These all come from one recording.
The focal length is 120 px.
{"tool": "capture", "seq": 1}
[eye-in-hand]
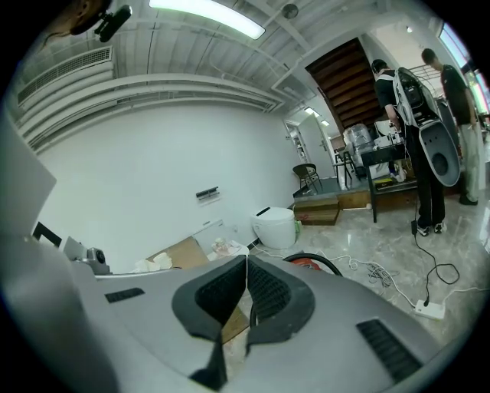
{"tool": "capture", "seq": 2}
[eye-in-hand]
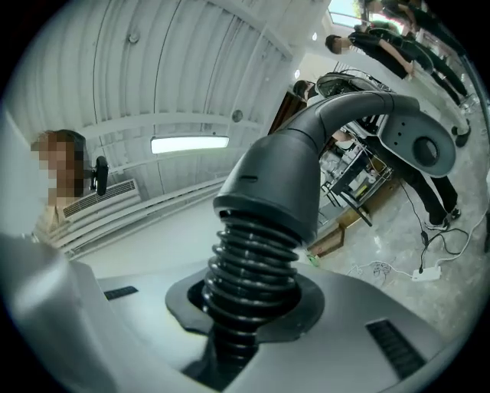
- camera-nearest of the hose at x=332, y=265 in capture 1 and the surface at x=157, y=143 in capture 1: The hose at x=332, y=265 in capture 1.
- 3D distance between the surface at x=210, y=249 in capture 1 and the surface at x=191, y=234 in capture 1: 12.7 inches.
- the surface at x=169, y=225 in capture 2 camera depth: 72.9 inches.
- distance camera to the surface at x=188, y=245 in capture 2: 68.8 inches.
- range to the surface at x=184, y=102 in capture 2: 46.5 inches.
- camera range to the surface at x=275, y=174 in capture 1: 90.4 inches.
